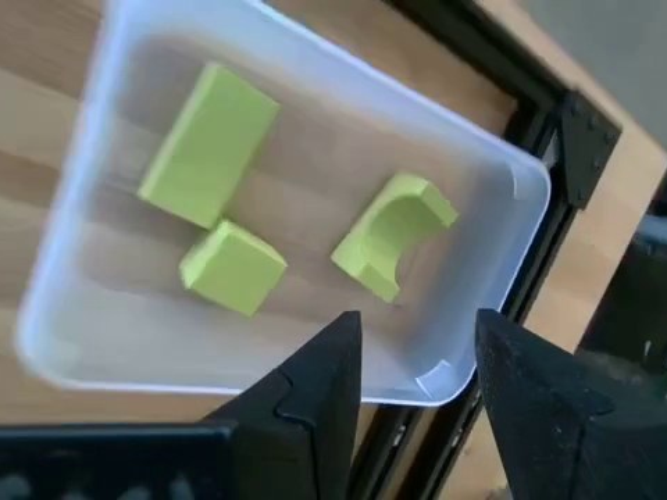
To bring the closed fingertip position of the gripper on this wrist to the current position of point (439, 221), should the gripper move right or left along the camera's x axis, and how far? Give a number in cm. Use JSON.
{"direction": "right", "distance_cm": 3.5}

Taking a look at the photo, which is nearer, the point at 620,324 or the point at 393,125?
the point at 393,125

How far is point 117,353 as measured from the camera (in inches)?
8.61

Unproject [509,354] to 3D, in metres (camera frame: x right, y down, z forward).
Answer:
(0.032, 0.019, 0.080)

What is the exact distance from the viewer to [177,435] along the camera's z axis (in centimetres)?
3.7

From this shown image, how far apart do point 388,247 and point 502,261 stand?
61mm

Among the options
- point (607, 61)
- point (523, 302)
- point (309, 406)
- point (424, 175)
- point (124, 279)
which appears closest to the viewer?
point (309, 406)

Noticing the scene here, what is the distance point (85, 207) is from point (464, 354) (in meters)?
0.20

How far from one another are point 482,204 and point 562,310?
5.88 inches

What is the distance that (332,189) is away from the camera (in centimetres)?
23.8

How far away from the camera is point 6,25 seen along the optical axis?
0.547 ft

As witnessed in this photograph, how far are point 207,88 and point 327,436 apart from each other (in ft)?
0.50

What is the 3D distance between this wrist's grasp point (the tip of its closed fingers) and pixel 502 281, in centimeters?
13.4

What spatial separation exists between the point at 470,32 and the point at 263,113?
115 millimetres

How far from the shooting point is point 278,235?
233mm

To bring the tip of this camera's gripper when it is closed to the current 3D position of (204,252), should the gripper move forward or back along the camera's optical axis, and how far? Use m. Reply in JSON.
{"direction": "forward", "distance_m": 0.088}

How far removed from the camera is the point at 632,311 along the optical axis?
1.48 m

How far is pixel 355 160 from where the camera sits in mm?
237

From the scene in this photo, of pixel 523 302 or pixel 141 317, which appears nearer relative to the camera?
pixel 141 317

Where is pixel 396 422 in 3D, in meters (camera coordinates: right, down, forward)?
(0.040, 0.108, 0.279)

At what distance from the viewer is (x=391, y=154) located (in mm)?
245

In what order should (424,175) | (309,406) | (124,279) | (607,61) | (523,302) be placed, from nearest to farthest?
(309,406)
(124,279)
(424,175)
(523,302)
(607,61)

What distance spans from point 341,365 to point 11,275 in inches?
6.79

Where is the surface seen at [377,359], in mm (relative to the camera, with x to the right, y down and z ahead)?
(28, 68, 281)

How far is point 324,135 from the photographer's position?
22.6 cm

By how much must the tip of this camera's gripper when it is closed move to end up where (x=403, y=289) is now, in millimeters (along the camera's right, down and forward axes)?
(22, 6, 169)

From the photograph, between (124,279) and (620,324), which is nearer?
(124,279)
